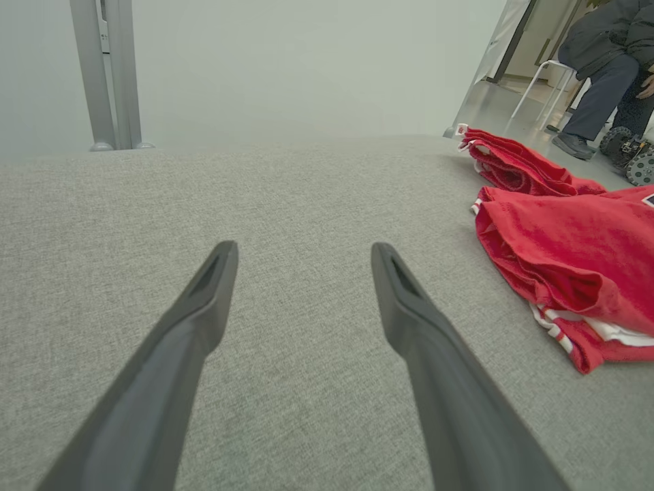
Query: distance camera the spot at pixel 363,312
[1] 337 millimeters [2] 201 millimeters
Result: [2] 201 millimeters
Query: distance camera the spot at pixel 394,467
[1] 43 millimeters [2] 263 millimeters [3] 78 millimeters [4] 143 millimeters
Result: [4] 143 millimeters
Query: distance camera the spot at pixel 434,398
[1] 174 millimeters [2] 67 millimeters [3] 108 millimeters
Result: [2] 67 millimeters
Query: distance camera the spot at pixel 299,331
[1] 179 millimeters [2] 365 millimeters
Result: [1] 179 millimeters
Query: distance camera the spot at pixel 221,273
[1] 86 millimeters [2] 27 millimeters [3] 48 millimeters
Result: [1] 86 millimeters
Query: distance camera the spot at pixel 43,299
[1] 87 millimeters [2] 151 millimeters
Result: [2] 151 millimeters
